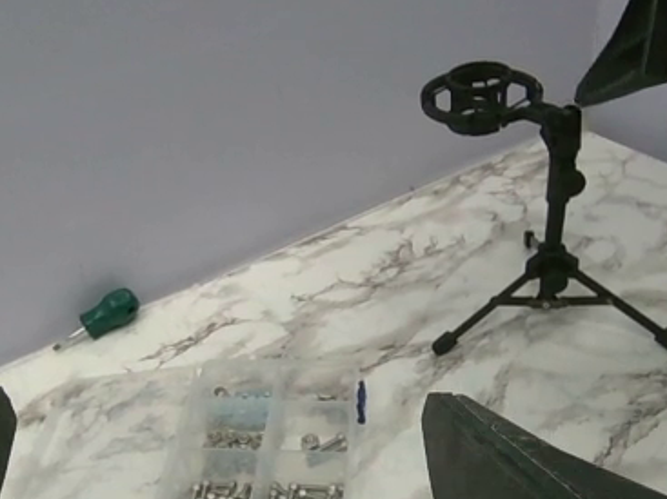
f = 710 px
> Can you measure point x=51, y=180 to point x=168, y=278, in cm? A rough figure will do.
17 centimetres
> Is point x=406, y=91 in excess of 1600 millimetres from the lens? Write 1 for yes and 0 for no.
0
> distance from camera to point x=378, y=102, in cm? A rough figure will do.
79 centimetres
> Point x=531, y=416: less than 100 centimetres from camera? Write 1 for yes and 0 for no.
1
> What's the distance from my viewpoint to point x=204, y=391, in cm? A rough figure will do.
62 centimetres
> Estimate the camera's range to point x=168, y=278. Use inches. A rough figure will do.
29 inches
